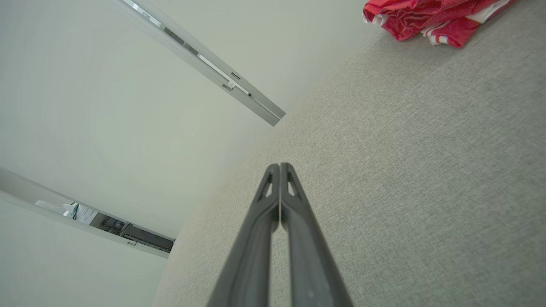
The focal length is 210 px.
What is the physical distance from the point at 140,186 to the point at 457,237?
119.7 centimetres

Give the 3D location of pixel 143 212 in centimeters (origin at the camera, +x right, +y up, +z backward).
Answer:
(-71.4, -33.2, -115.2)

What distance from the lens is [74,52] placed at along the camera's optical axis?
0.676 m

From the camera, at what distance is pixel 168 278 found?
54.0 centimetres

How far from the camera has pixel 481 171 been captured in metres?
0.147

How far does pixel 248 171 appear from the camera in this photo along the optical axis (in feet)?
1.545

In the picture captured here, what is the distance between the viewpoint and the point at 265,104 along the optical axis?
812 mm

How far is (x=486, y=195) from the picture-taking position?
5.46 inches

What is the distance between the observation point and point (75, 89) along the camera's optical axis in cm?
74.8

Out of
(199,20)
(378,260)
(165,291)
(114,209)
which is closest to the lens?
(378,260)

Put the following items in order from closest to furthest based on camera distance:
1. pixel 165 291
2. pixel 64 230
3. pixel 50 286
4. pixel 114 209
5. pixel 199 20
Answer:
pixel 165 291 → pixel 199 20 → pixel 50 286 → pixel 64 230 → pixel 114 209

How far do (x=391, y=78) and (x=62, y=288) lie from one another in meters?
1.216

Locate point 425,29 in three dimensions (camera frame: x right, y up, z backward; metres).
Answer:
(0.181, 0.148, -0.246)

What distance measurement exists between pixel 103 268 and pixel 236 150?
0.754 metres

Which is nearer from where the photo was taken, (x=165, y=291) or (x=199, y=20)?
(x=165, y=291)

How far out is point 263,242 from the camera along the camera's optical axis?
67 mm

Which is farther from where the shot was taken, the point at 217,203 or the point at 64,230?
the point at 64,230

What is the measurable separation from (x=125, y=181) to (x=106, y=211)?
291mm

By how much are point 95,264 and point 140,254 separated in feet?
0.580

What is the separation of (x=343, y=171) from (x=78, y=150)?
1.150 meters

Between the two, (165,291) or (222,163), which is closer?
(165,291)

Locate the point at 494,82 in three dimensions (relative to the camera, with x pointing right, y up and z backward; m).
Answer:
(0.182, 0.058, -0.166)

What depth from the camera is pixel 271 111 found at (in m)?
0.831
